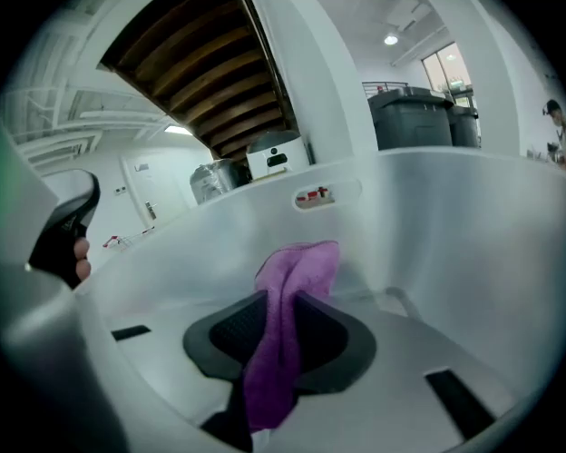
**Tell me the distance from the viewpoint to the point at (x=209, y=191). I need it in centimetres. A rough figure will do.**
126 cm

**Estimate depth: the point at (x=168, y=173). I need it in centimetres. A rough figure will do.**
226 cm

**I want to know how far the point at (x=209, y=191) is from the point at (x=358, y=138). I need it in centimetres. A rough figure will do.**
132 cm

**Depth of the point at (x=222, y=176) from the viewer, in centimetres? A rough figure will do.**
125 cm

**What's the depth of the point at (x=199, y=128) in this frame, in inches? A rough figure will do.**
58 in

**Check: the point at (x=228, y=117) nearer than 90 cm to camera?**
no

